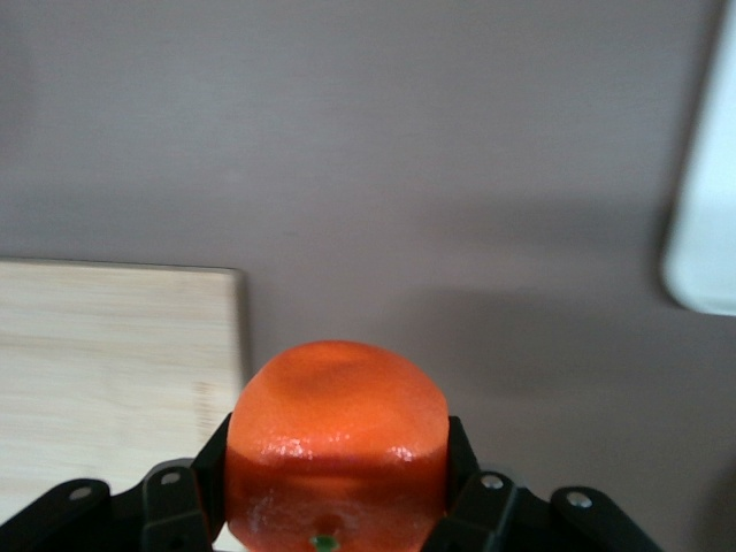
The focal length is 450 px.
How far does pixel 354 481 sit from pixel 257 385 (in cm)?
4.3

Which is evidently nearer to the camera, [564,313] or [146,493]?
[146,493]

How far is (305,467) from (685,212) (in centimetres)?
28.8

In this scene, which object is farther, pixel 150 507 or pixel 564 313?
pixel 564 313

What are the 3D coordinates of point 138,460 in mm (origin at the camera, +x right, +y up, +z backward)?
(-186, -143, -353)

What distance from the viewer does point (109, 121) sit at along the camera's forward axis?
30.2cm

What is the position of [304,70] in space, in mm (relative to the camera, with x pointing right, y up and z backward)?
(-43, 135, -284)

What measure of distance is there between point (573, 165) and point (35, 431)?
0.450 metres

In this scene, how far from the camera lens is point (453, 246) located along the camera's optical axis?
0.304 metres

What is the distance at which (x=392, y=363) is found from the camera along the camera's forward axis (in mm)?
148

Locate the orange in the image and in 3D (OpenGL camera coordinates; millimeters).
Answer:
(336, 442), at (-10, -45, -125)

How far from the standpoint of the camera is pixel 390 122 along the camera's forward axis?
0.287m

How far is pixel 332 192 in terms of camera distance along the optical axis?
301mm

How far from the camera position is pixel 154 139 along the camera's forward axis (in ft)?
0.992

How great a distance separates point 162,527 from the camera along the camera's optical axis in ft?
0.285

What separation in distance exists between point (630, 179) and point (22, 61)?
16.09 inches

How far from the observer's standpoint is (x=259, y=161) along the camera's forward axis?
0.300 m

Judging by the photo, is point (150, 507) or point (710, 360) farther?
point (710, 360)
